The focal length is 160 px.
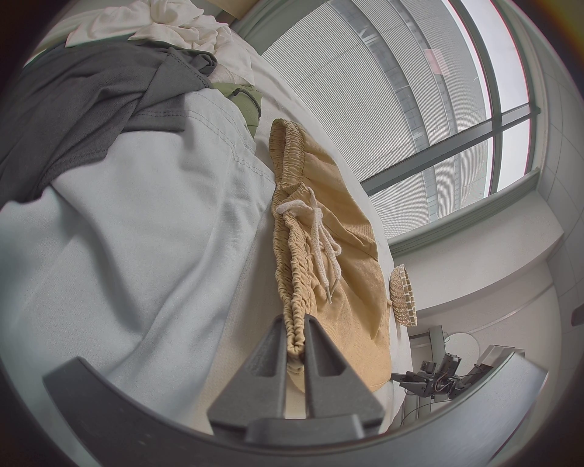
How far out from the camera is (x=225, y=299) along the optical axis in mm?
90

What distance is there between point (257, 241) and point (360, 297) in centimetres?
19.7

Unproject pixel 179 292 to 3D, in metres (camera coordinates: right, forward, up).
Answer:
(-0.057, 0.068, -0.030)

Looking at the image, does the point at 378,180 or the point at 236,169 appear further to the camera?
the point at 378,180

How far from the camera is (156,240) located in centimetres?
5.4

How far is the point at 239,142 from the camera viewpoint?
140 mm

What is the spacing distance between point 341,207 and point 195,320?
20.0cm

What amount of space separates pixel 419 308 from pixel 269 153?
7.167 feet

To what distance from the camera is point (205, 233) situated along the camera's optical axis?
87mm

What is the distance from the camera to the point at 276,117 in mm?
296

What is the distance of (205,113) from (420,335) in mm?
2786

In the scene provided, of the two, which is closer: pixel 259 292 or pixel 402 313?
pixel 259 292

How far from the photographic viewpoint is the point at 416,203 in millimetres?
1362

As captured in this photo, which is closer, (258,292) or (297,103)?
(258,292)

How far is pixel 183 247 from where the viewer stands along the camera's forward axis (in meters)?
0.07

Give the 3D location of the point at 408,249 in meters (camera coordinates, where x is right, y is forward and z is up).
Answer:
(1.496, 1.712, -0.200)

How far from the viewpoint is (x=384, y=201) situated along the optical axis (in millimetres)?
1394

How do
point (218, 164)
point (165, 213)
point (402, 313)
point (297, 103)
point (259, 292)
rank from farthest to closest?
point (297, 103), point (402, 313), point (259, 292), point (218, 164), point (165, 213)

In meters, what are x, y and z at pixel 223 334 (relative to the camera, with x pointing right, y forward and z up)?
(-0.044, 0.087, -0.065)

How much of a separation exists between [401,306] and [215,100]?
72.6cm

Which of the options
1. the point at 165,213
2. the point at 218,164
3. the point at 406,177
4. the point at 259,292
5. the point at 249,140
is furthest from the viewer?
the point at 406,177

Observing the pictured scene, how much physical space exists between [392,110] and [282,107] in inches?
42.64

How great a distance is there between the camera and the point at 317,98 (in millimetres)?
851
